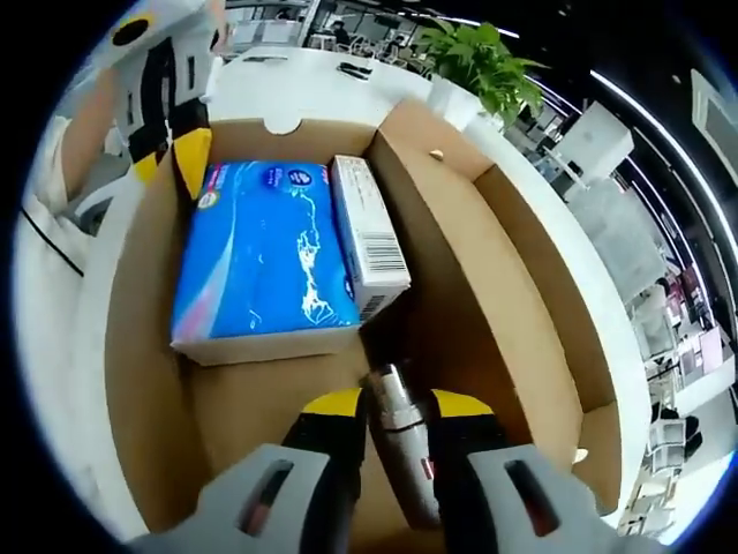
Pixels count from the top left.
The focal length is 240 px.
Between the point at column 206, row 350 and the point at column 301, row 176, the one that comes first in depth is the point at column 206, row 350.
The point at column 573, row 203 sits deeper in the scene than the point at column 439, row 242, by 318.7 centimeters.
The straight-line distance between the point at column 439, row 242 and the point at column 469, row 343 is 5.3 centimeters.
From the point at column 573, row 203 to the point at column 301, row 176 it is 483.6 centimeters.
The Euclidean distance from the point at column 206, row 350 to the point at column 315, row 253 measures 7.8 centimeters.
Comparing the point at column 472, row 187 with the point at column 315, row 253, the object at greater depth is the point at column 472, row 187.
